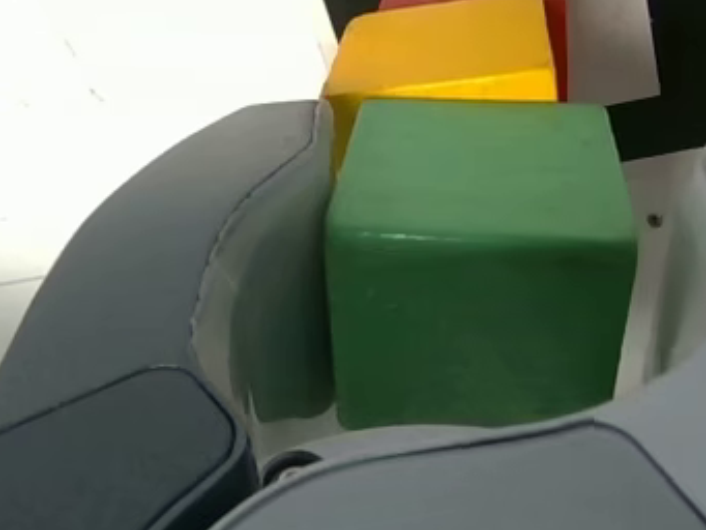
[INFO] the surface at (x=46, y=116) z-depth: 24.5 centimeters.
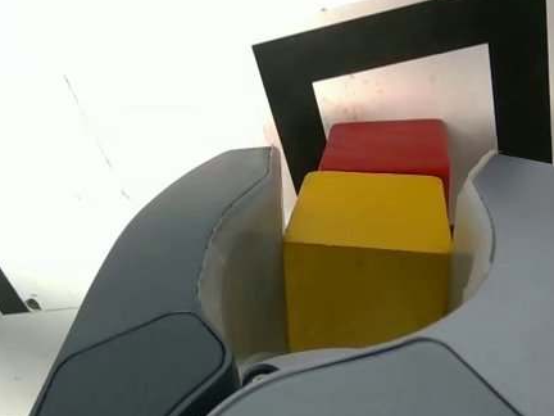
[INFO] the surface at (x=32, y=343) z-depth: 29.5 centimeters.
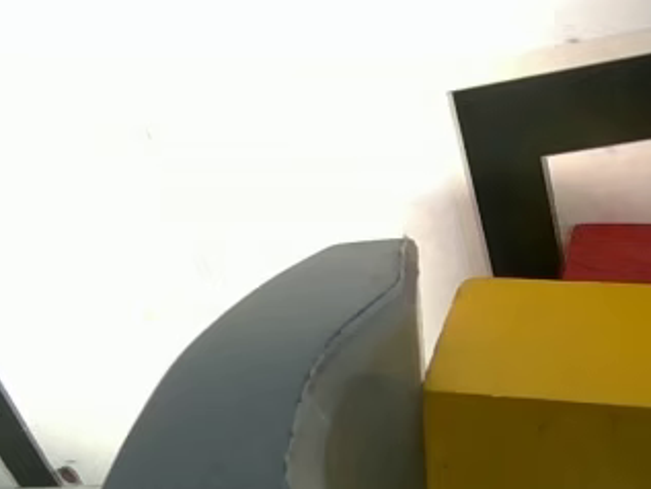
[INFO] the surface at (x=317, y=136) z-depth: 19.7 centimeters.
